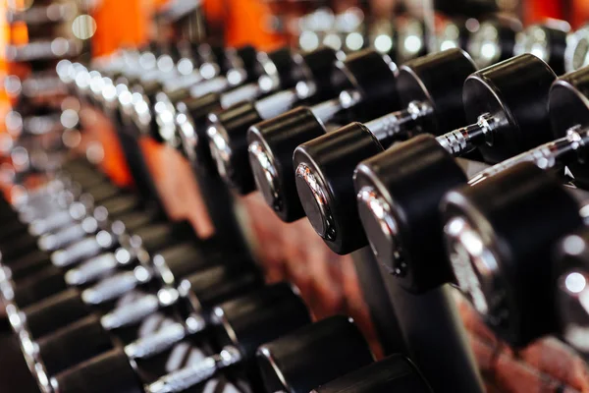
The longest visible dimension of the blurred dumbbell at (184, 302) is 342 millimetres.
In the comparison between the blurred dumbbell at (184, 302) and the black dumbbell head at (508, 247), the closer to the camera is the black dumbbell head.
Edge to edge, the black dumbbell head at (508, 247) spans 130 millimetres.
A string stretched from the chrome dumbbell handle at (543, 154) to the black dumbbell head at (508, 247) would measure 128 millimetres.
